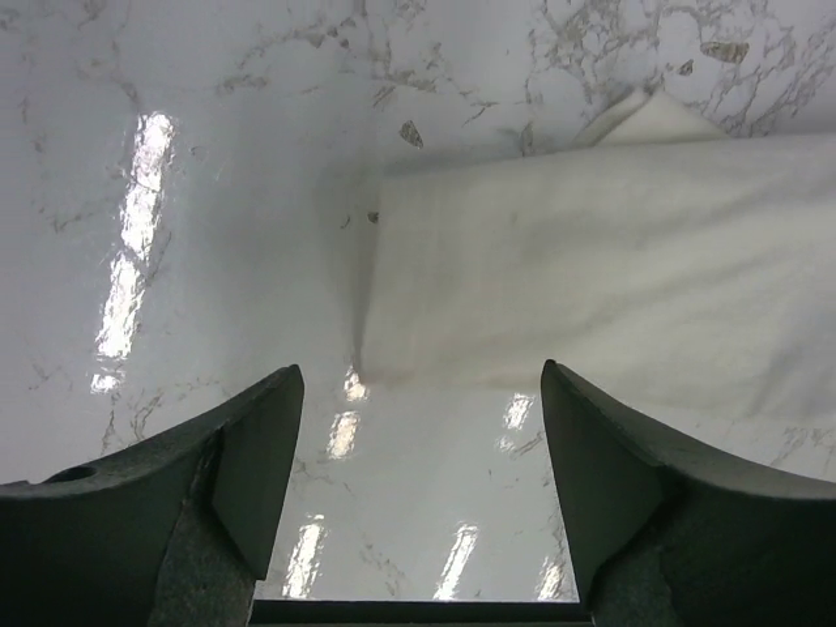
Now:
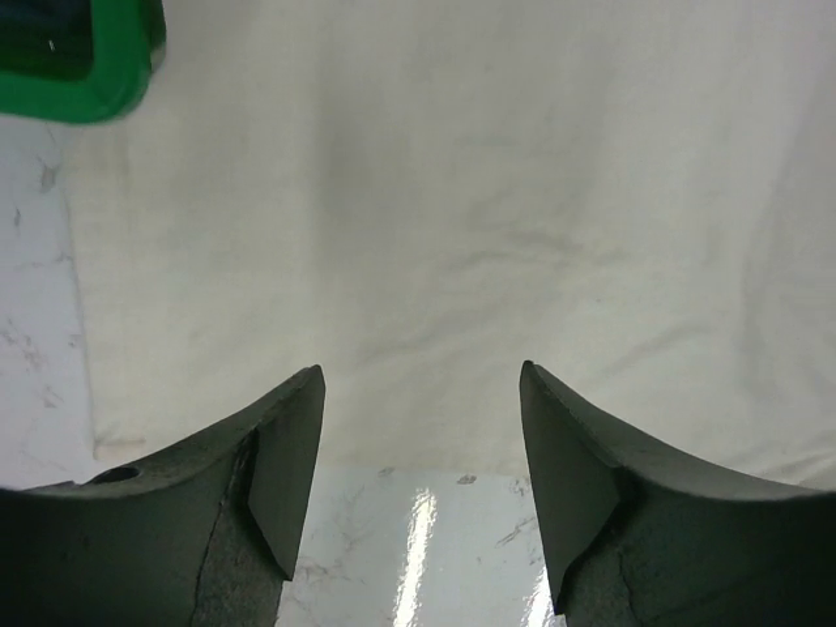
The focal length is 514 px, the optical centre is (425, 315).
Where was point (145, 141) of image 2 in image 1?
out of view
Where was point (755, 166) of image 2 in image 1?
out of view
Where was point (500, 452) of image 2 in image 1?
[540, 327]
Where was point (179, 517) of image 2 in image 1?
on the gripper
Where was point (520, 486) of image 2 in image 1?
hidden
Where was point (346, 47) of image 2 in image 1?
out of view
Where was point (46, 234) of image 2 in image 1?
out of view
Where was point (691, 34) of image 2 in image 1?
out of view
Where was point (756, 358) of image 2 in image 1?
[796, 262]
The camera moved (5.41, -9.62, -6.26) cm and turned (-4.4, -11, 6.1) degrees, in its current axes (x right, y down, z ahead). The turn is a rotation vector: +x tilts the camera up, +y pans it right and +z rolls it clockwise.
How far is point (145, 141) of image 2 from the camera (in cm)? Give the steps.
In image 1: out of view, so can't triangulate
Estimated depth ≈ 20.2 cm
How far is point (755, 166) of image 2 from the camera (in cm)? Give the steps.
In image 1: out of view, so can't triangulate
Estimated depth ≈ 24.9 cm
